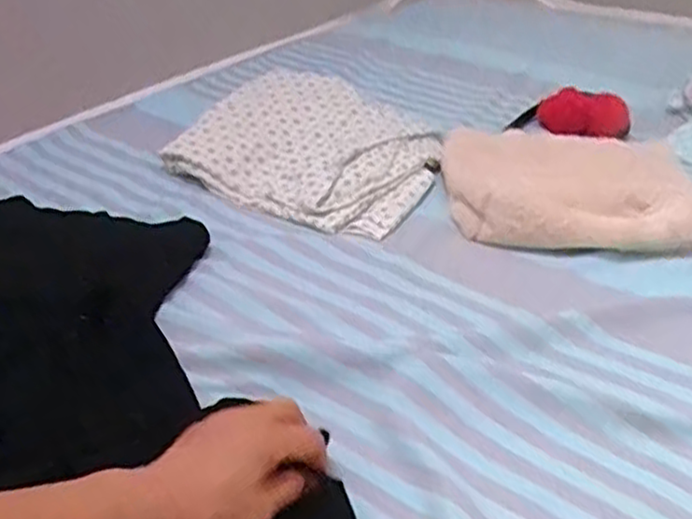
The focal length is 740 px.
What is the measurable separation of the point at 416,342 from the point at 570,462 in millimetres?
160

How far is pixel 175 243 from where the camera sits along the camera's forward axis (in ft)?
2.72

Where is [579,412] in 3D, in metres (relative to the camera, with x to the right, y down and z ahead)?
(0.192, 0.125, 0.610)

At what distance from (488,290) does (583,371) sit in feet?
0.44

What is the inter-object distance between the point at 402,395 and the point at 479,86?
0.80 metres

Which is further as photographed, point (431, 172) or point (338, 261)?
point (431, 172)

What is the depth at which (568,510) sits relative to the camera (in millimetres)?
537

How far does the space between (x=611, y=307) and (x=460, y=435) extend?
250mm

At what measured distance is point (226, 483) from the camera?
43.0 centimetres

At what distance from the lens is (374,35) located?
1454 millimetres

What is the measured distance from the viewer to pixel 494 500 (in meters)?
0.54

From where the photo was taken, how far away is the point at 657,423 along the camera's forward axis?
601mm

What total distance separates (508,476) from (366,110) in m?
0.60

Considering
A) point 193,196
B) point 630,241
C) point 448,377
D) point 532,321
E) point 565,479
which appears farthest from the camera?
point 193,196

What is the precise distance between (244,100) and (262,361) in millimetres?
495

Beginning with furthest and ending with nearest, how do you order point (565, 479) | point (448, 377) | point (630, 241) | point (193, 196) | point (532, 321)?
point (193, 196), point (630, 241), point (532, 321), point (448, 377), point (565, 479)

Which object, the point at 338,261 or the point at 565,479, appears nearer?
the point at 565,479

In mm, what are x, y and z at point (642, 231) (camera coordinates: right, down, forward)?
(319, -31, 800)

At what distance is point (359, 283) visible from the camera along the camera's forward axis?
2.399 feet

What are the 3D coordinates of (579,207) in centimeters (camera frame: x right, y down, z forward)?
(25.2, -5.6, 80.0)

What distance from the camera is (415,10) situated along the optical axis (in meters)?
1.63

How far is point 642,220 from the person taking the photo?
80.8cm
